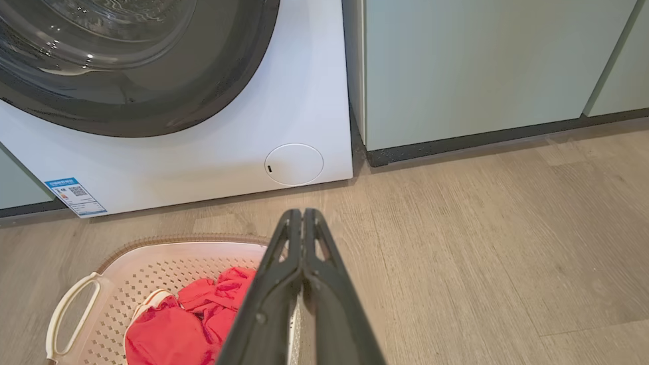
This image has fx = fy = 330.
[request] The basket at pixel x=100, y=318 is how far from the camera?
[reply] From the lens, the basket at pixel x=100, y=318 is about 42.6 centimetres away.
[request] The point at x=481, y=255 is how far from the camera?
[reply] From the lens, the point at x=481, y=255 is about 56.3 centimetres away.
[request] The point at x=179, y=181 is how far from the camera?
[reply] From the lens, the point at x=179, y=181 is about 62.0 centimetres away.
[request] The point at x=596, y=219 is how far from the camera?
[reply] From the lens, the point at x=596, y=219 is about 58.6 centimetres away.
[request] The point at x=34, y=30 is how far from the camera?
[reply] From the lens, the point at x=34, y=30 is about 40.0 centimetres away.
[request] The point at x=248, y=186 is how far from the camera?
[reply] From the lens, the point at x=248, y=186 is about 65.1 centimetres away.
